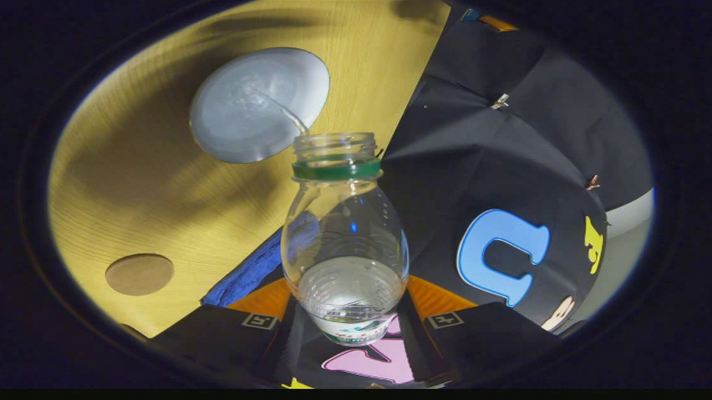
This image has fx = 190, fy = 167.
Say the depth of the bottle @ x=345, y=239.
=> roughly 3.3 inches
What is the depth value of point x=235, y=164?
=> roughly 6.9 inches
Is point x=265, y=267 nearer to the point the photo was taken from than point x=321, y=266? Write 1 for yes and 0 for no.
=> 0
